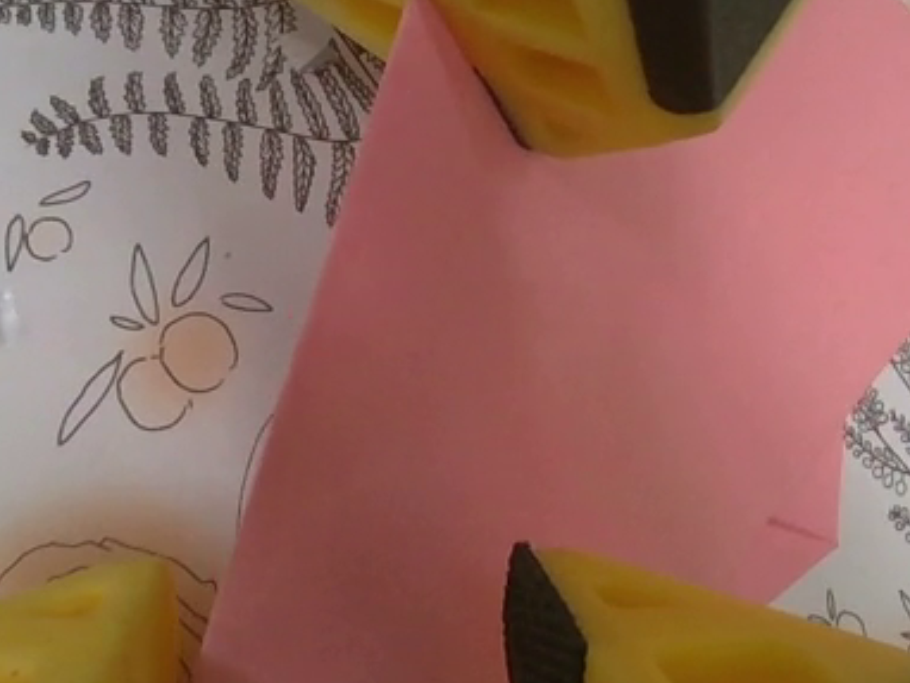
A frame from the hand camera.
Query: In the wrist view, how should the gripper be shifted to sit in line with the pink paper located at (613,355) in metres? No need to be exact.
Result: That's 0.04 m right and 0.00 m up.
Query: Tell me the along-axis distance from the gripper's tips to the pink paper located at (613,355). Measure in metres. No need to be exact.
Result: That'd be 0.04 m.
